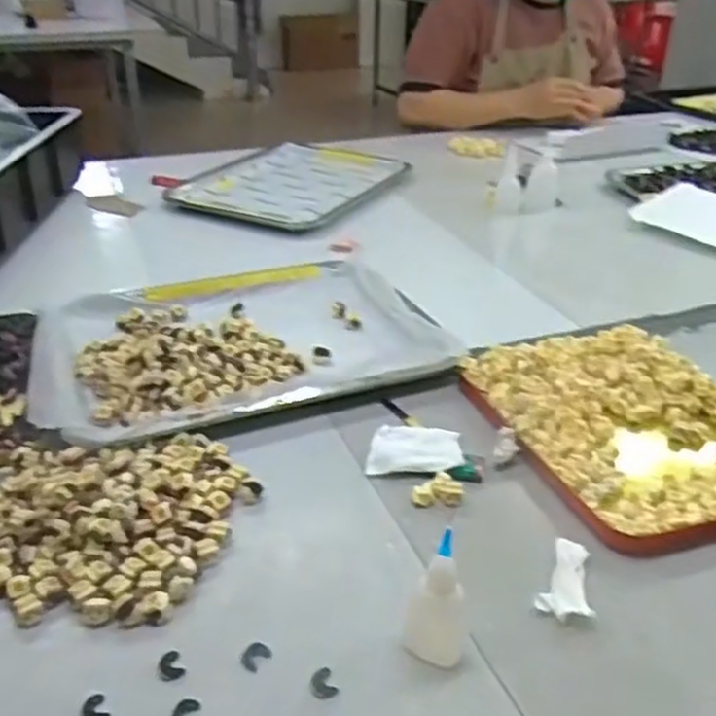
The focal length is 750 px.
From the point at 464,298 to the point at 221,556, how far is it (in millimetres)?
506

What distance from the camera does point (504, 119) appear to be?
1491 mm

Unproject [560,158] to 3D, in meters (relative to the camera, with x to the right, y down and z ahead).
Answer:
(0.353, -0.348, 1.311)

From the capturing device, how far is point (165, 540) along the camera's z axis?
48.9 centimetres

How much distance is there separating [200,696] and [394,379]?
320mm

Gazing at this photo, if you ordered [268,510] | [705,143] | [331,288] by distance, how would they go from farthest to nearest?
1. [705,143]
2. [331,288]
3. [268,510]

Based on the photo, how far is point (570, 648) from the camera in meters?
0.439

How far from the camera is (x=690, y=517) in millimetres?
515

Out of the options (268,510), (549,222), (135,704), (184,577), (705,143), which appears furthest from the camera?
(705,143)

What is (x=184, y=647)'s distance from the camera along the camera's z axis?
43.1cm

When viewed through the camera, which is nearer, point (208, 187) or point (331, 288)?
point (331, 288)

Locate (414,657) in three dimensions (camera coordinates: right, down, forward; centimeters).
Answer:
(3.2, 17.0, 42.8)

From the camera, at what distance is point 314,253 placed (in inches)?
37.88

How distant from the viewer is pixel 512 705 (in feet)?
1.326

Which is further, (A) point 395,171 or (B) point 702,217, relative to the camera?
(A) point 395,171

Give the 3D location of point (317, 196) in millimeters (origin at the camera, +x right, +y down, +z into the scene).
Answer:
(-60, -240, 1125)

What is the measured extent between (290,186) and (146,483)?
0.741 meters

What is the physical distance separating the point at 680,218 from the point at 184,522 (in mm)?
828

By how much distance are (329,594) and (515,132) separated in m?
1.206

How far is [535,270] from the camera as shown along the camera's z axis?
1172 millimetres

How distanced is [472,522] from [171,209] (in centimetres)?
72.0

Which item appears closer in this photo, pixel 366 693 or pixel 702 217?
pixel 366 693

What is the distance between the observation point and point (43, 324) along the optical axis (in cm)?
69.7
